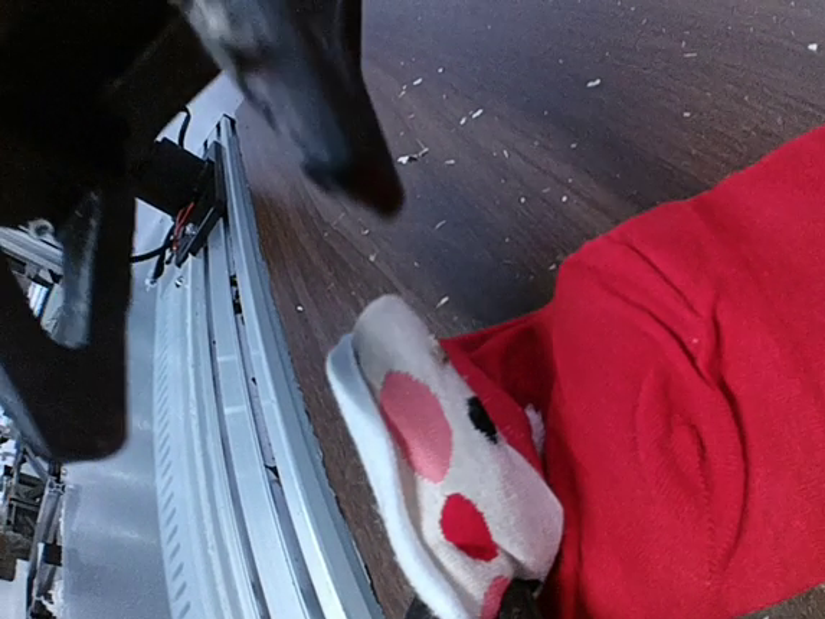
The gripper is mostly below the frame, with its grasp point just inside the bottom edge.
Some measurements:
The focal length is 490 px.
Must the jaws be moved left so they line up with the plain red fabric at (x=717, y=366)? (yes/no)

No.

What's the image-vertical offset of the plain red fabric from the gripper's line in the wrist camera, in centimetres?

5.0 centimeters up.

